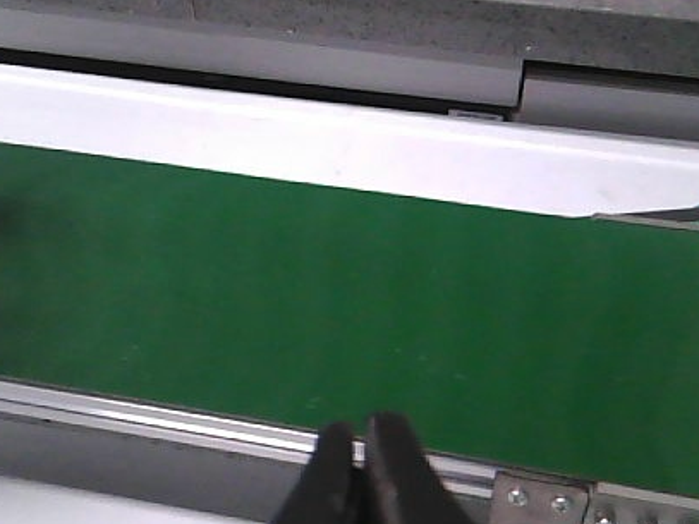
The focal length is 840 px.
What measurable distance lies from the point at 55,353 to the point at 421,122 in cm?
32.3

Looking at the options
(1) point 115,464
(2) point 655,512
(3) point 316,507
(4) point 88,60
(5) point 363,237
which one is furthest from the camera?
(4) point 88,60

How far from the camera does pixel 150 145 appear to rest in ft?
1.863

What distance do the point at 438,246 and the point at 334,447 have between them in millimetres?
297

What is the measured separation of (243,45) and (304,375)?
1.080 feet

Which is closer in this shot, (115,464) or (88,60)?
(115,464)

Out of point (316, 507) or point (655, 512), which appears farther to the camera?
point (655, 512)

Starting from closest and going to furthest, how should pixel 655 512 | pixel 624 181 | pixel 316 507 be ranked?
1. pixel 316 507
2. pixel 655 512
3. pixel 624 181

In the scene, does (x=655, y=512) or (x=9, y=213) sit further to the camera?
(x=9, y=213)

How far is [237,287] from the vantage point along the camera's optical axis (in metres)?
0.375

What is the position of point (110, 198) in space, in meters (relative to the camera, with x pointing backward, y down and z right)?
(-0.419, -0.031, -0.118)

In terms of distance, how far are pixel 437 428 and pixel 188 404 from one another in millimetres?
96

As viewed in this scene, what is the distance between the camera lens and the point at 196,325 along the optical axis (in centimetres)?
35.8

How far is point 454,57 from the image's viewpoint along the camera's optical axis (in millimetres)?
568

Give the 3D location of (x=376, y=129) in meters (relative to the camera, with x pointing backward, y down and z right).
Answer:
(-0.580, -0.091, 0.019)

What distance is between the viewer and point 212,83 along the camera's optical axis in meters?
0.624

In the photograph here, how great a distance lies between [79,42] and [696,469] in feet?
1.670

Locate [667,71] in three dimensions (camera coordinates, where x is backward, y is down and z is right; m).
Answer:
(-0.526, -0.118, 0.197)

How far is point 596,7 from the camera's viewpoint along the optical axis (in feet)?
1.682

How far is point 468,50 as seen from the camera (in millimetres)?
546

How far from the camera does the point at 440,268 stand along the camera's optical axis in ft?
1.256

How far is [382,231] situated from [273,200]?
0.191 feet

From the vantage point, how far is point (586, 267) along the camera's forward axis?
15.11 inches
